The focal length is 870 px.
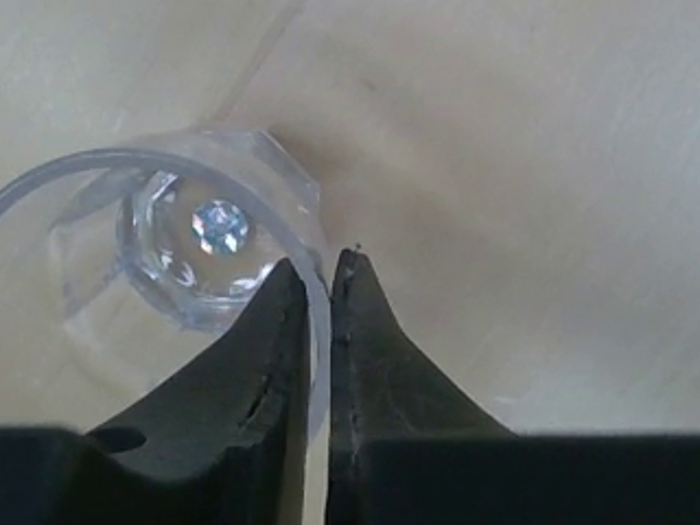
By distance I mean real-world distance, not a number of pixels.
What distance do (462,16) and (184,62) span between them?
0.064 metres

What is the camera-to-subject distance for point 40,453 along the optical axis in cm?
3.5

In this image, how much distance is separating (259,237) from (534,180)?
0.212ft

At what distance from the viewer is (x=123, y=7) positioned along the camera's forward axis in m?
0.193

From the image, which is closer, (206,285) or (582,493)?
(582,493)

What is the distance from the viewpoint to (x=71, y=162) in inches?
8.02

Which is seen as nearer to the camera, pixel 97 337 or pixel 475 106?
pixel 475 106

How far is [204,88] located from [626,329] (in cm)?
11.1

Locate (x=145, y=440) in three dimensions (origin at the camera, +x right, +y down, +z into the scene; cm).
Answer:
(-1.7, 1.5, 7.5)

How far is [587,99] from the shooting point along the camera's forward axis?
7.22 inches

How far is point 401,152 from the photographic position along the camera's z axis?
19.4 centimetres

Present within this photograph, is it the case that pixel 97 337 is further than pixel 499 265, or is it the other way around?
pixel 97 337

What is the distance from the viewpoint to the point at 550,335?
20.2cm

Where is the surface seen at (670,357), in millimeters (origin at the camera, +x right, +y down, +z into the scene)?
(73, 21, 200)

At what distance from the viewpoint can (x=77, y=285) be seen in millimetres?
218

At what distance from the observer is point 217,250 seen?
8.17 inches

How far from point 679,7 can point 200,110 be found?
0.107 m
